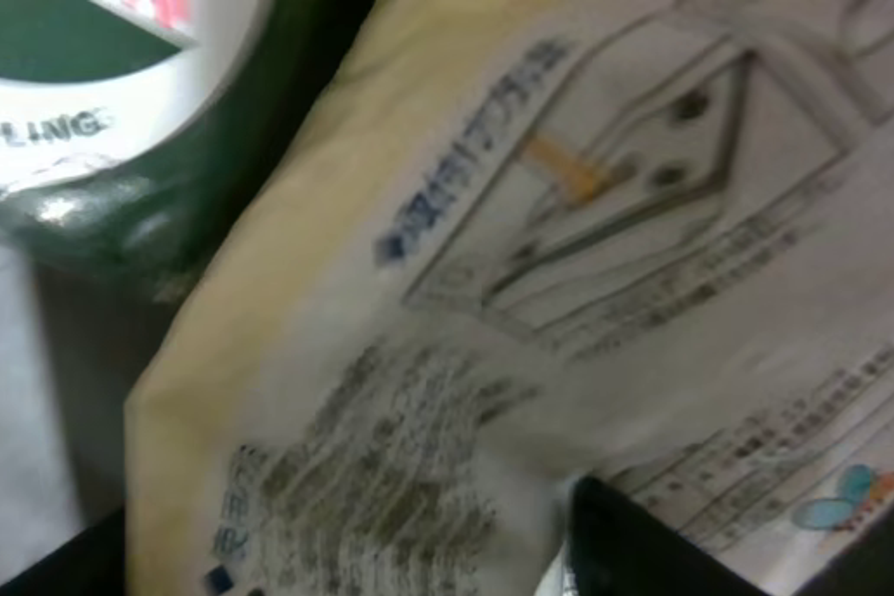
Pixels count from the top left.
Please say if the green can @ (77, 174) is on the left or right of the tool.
Left

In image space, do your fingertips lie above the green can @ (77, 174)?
No

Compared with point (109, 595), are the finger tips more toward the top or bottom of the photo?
Top

